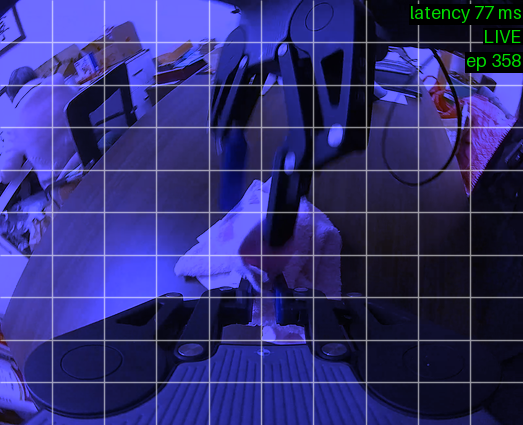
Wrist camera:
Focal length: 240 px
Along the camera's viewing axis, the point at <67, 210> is 16 inches out.
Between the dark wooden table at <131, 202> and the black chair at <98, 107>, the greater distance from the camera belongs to the black chair.
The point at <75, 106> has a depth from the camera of 22 inches.
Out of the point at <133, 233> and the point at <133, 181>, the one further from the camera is the point at <133, 181>.
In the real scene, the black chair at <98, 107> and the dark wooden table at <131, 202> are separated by 27 inches, point to point.
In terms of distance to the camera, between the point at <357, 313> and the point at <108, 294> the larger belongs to the point at <108, 294>.
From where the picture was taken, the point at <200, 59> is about 49 inches away.
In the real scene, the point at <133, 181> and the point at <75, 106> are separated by 20 inches, point to point.
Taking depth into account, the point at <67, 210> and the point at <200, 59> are 51 inches apart.
